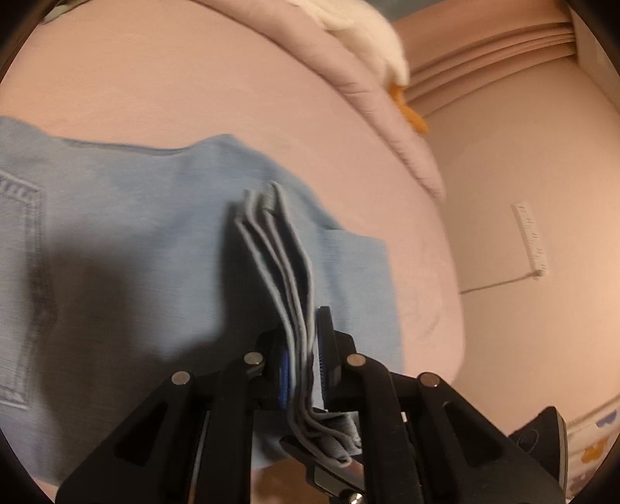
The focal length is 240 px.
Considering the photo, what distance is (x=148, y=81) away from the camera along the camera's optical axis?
0.11 meters

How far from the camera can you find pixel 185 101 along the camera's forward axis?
0.14 metres

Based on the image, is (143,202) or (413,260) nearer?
(143,202)

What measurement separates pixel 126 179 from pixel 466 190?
1184 mm

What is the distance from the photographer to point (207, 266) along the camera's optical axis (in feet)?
0.37

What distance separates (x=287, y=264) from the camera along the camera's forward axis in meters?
0.11

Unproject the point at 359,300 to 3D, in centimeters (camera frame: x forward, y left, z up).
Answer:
(19.1, -4.1, -3.6)

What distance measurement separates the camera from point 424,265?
40.8 cm

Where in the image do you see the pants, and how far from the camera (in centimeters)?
[155,240], 9.8 centimeters

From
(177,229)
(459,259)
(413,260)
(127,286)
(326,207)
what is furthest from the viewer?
(459,259)

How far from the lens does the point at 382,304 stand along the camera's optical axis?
21.3cm

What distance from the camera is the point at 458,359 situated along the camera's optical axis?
467mm

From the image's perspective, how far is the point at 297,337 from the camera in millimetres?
98

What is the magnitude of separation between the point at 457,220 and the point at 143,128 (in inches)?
44.67

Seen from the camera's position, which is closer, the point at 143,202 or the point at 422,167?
the point at 143,202

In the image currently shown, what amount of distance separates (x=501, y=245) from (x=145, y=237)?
1.13 metres

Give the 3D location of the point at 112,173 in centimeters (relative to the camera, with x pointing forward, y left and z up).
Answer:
(8.2, 9.6, 4.0)

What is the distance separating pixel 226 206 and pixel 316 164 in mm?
140
